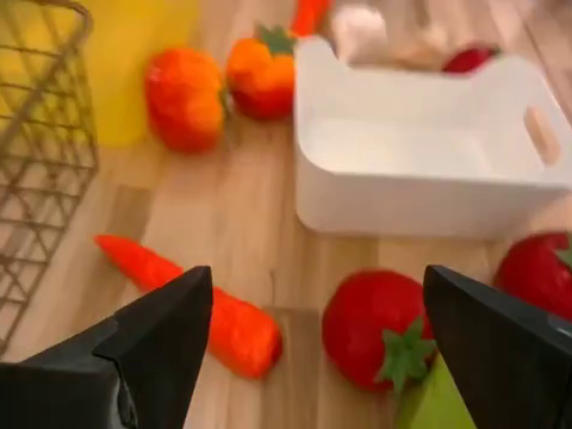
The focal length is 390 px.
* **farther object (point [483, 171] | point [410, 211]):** Point [483, 171].
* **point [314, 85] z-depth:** 33.1 cm.
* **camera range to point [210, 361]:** 23.8 cm.
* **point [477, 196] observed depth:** 25.2 cm.
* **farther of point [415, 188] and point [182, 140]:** Point [182, 140].
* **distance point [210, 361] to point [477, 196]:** 20.1 cm.
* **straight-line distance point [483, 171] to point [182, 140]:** 26.2 cm.
